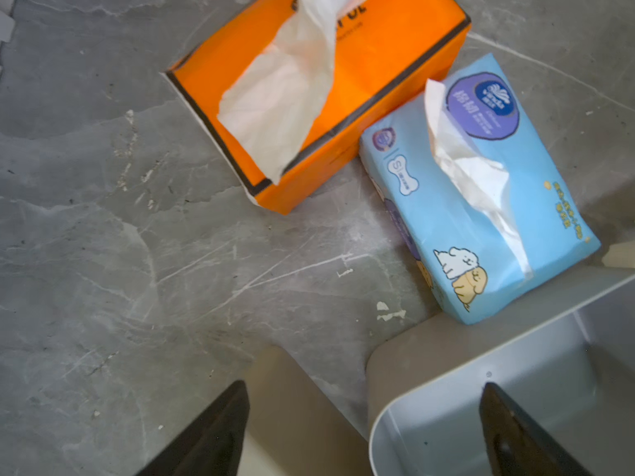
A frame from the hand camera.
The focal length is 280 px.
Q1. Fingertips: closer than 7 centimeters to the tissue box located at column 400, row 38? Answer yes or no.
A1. no

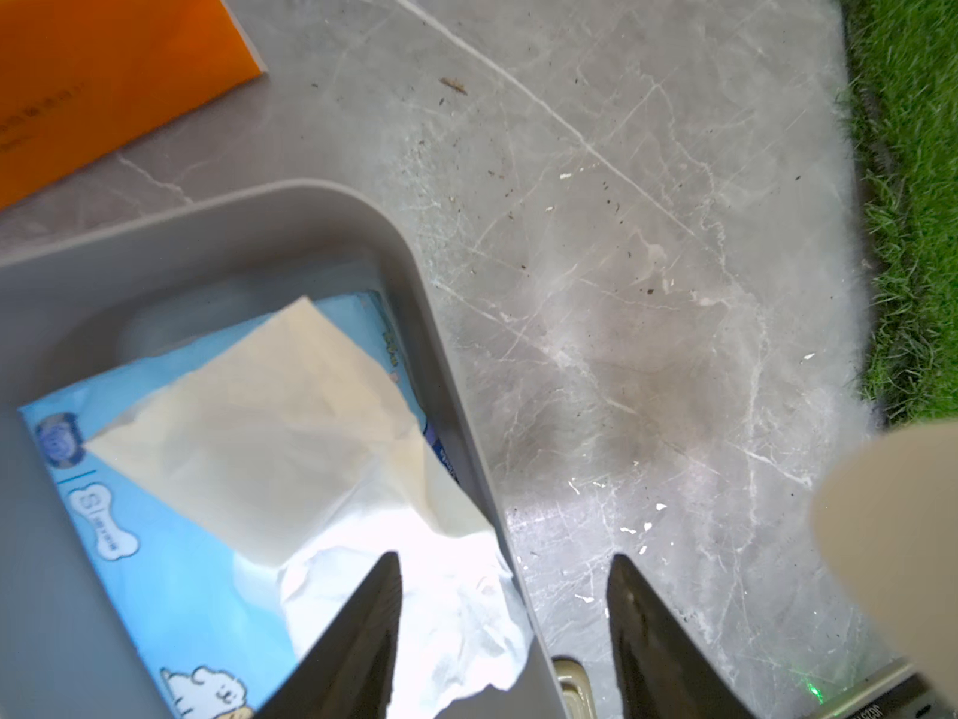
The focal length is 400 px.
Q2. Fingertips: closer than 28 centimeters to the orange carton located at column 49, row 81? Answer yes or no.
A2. yes

